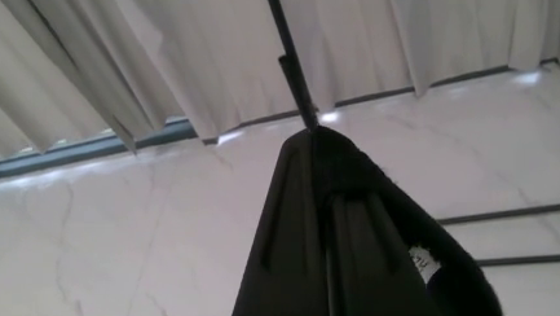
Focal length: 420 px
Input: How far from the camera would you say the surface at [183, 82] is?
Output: 1.73 meters
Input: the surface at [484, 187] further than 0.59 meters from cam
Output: Yes
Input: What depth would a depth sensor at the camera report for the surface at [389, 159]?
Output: 1.55 meters
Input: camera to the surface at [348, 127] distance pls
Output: 1.72 meters
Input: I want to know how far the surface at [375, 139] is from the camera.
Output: 1.65 meters
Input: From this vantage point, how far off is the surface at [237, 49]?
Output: 1.72 meters
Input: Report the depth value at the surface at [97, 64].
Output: 1.74 meters
